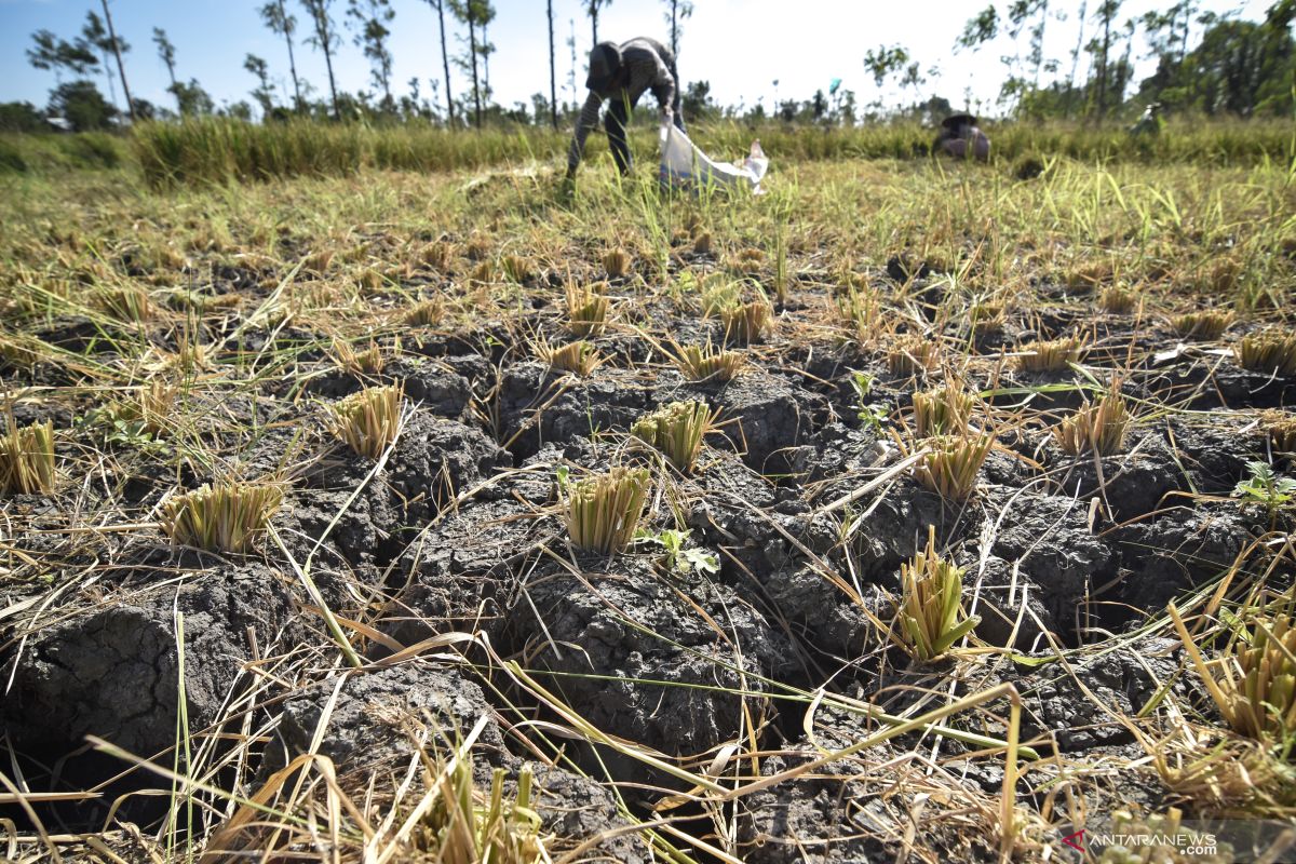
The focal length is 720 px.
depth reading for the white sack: 456 cm.
